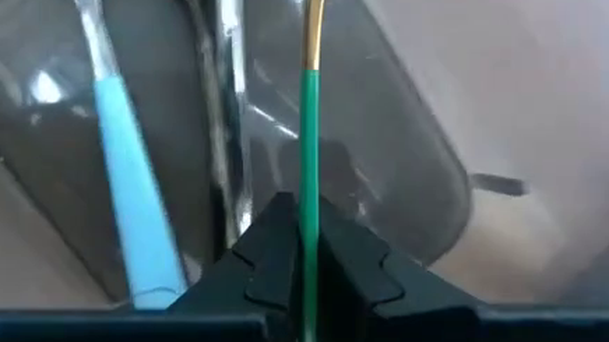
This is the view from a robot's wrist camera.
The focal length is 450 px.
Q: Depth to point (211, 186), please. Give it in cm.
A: approximately 14.1 cm
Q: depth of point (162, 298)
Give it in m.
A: approximately 0.122 m
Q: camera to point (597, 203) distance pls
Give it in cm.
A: approximately 18.8 cm
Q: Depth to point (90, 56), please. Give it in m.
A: approximately 0.126 m
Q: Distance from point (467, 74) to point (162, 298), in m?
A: approximately 0.125 m
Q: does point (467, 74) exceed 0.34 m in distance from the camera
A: no
